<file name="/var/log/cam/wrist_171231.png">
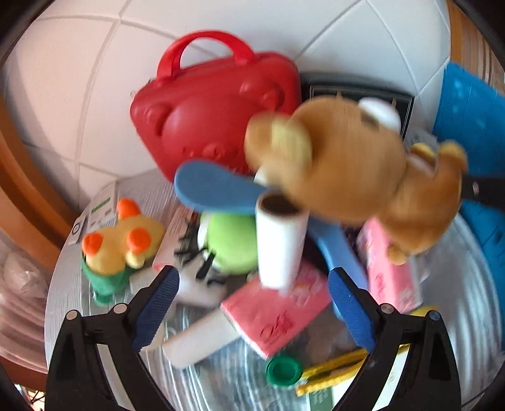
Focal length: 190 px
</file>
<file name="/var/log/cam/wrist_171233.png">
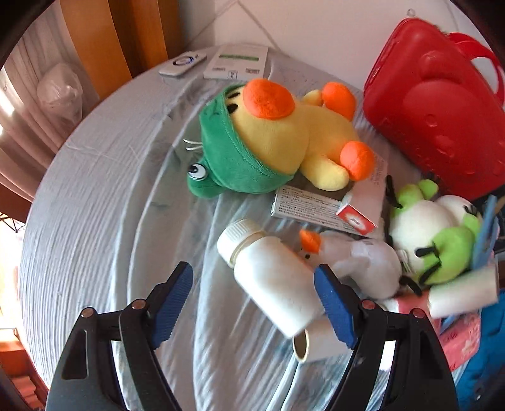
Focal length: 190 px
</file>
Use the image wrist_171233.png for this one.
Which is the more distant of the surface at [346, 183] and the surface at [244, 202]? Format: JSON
{"estimate": "surface at [244, 202]"}

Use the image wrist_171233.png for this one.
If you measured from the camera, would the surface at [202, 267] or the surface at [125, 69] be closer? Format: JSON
{"estimate": "surface at [202, 267]"}

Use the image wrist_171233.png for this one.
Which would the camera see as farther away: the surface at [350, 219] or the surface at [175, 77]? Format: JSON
{"estimate": "surface at [175, 77]"}

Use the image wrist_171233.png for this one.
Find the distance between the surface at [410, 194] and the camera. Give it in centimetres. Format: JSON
{"estimate_cm": 17.2}

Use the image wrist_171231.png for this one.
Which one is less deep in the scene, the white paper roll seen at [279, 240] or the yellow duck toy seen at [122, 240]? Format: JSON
{"estimate": "white paper roll"}

